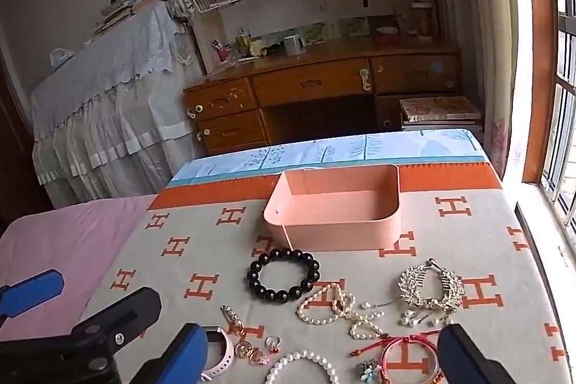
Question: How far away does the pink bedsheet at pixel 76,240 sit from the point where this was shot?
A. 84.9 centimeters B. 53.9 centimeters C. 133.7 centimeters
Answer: A

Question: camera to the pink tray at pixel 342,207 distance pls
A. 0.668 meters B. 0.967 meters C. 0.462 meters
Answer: C

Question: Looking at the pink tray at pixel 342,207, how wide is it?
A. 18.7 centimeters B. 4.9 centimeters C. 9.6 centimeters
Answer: A

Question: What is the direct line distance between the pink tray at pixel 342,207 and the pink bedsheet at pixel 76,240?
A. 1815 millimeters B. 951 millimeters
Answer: B

